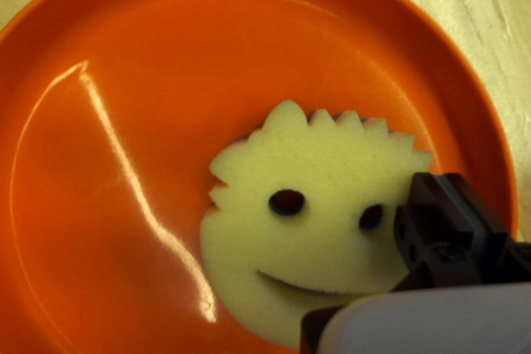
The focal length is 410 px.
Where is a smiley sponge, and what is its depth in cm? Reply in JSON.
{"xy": [309, 165], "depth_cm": 16.4}
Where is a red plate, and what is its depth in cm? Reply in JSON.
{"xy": [92, 220], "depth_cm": 20.4}
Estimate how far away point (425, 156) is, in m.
0.159
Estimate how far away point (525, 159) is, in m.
0.196
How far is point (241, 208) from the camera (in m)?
0.170
